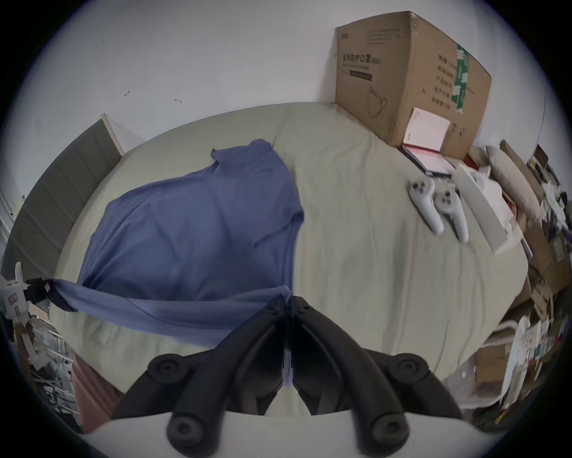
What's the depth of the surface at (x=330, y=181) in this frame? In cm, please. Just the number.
34.2

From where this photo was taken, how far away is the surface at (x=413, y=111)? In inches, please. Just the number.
13.6

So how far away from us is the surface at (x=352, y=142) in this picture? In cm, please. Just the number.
45.3

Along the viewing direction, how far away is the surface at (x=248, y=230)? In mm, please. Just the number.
272

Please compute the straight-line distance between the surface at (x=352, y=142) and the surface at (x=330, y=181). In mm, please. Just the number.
229

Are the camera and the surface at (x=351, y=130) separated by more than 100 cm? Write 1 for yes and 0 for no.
0

